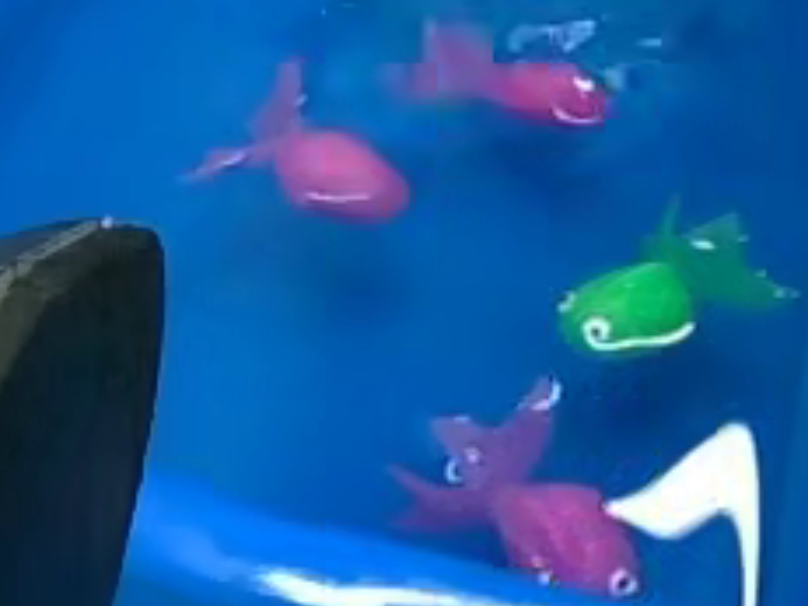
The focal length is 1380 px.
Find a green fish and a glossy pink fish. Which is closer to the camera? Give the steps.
Green fish: pixel (638, 310), depth ≈ 21.5 cm
Glossy pink fish: pixel (536, 89), depth ≈ 24.4 cm
Compare the depths: 21.5 < 24.4
Answer: green fish
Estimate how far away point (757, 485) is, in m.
0.207
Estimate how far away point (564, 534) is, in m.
0.195
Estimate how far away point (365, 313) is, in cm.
22.4
